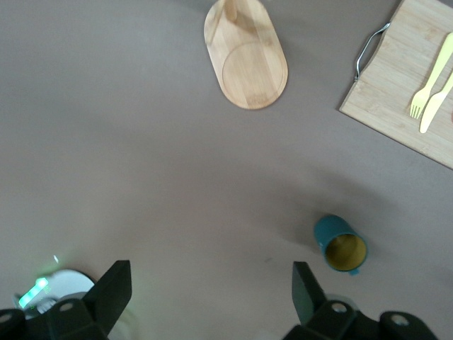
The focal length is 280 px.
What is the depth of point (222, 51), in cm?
53.7
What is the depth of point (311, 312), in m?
0.115
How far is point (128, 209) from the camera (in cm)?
63.3
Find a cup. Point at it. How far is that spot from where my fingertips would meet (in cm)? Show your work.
Where the fingertips would meet: pixel (211, 276), depth ≈ 16.4 cm
Cup: pixel (343, 247), depth ≈ 57.4 cm
Ahead = object depth - fingertip depth = 57.4 - 16.4 = 41.0 cm
Right of the fingertips ≈ 25.2 cm
Down from the fingertips ≈ 9.4 cm
Total distance = √(ahead² + right² + down²) = √(41.0² + 25.2² + 9.4²) = 49.0 cm
